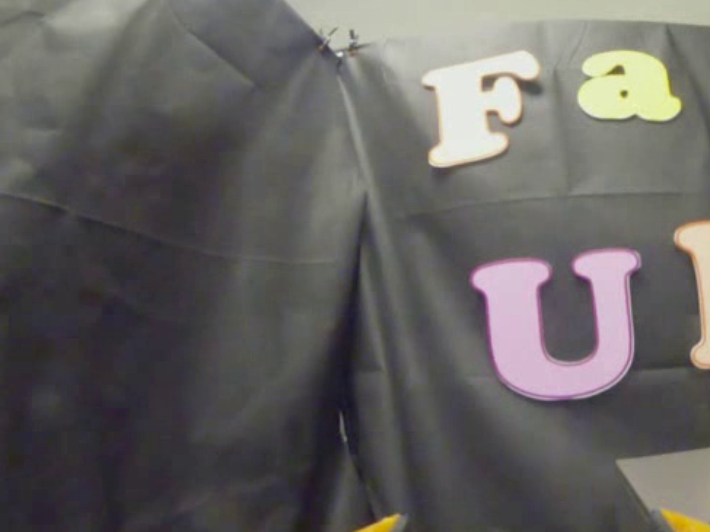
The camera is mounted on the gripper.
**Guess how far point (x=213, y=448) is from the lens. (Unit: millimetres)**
550

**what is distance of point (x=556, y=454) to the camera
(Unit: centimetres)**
73

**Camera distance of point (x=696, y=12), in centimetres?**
188

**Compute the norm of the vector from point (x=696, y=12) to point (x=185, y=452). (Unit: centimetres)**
314

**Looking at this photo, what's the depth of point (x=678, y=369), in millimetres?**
669

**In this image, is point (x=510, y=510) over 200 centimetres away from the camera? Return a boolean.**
False

